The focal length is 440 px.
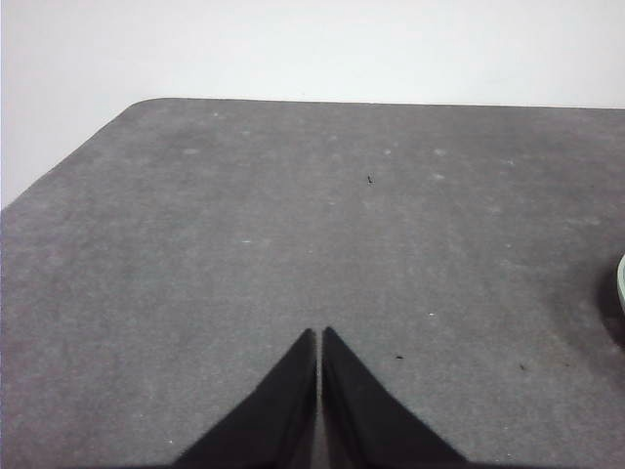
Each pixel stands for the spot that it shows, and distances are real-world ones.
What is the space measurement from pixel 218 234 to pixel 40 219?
157 mm

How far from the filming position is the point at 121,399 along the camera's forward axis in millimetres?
240

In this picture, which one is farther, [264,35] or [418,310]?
[264,35]

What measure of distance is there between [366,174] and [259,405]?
417 mm

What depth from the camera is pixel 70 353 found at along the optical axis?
265mm

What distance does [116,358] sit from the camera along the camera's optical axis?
0.263 metres

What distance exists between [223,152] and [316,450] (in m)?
0.382

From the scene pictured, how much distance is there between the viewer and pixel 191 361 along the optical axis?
263mm

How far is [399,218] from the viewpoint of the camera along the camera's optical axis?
40.6cm

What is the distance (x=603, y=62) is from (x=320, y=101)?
16.80 inches

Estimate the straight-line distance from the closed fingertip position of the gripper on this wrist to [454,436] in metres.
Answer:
0.143

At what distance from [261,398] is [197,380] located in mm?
183

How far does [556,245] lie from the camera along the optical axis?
0.375 meters

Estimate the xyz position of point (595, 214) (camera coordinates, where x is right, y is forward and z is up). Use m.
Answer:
(0.261, 0.422, 0.020)

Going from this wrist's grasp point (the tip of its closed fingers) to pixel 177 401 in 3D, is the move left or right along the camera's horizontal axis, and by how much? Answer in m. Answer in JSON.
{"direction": "left", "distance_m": 0.078}

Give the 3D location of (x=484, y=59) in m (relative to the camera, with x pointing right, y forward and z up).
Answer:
(0.244, 0.660, 0.261)

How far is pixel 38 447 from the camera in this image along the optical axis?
0.215m

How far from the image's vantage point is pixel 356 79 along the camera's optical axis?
672mm

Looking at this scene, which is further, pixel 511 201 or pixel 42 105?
pixel 42 105

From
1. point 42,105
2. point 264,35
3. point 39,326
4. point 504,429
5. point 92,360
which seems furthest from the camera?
point 42,105

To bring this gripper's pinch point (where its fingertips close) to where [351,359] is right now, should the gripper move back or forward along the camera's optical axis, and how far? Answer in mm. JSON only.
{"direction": "back", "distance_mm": 22}

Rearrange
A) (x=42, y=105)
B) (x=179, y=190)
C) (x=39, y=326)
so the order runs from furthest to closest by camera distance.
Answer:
(x=42, y=105) > (x=179, y=190) > (x=39, y=326)

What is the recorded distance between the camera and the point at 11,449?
21.4 cm

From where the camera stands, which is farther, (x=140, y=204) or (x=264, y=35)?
(x=264, y=35)

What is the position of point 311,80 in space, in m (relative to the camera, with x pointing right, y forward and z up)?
(-0.013, 0.672, 0.234)

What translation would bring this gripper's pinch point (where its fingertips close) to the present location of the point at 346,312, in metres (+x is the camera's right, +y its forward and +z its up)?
(0.017, 0.178, -0.023)

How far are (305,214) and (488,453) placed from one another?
0.247 m
